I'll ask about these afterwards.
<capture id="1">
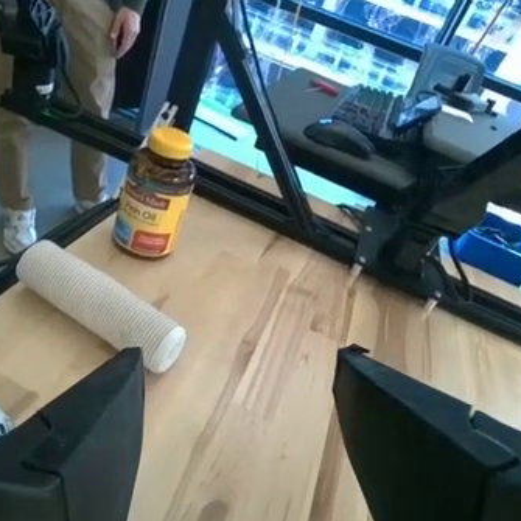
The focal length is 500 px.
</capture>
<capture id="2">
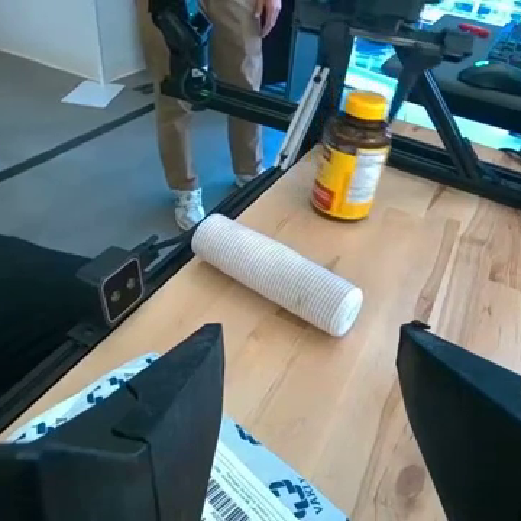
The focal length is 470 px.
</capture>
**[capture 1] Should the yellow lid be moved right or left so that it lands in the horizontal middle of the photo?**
right

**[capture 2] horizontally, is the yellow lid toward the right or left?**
right

